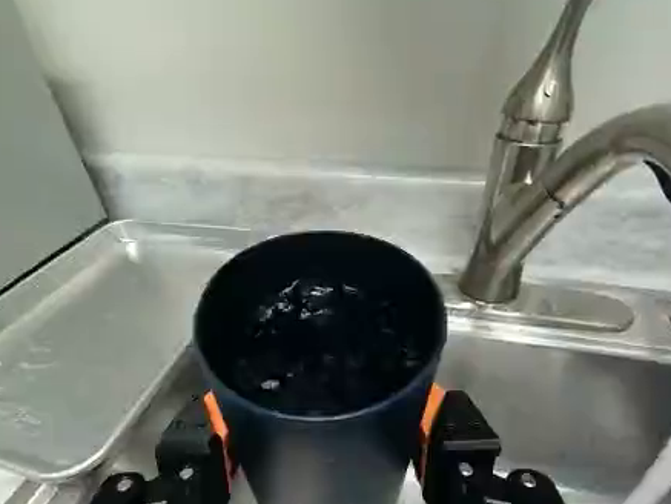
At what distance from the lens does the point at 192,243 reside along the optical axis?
48.3 centimetres

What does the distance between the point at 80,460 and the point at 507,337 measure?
1.150 feet

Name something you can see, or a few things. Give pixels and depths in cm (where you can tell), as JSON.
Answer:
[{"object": "cup", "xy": [326, 466]}, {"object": "sink", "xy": [568, 387], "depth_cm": 34.0}]

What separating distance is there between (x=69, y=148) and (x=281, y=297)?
43.0 centimetres

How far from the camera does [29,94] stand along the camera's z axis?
39.1cm

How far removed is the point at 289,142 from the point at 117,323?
0.280 m

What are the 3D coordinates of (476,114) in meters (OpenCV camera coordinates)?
(0.141, -0.135, 0.401)

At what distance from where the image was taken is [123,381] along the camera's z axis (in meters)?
0.294

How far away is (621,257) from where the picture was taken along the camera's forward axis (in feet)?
1.319

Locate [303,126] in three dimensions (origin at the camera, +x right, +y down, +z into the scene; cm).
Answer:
(-3.8, -13.9, 44.6)

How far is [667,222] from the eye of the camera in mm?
379

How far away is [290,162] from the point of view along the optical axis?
0.464 meters

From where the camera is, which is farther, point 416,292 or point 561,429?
point 561,429

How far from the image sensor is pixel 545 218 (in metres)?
0.265

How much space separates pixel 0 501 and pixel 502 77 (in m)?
0.530

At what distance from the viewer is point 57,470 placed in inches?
8.23

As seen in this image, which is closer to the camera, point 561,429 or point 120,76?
point 561,429

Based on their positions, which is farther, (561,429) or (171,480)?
(561,429)
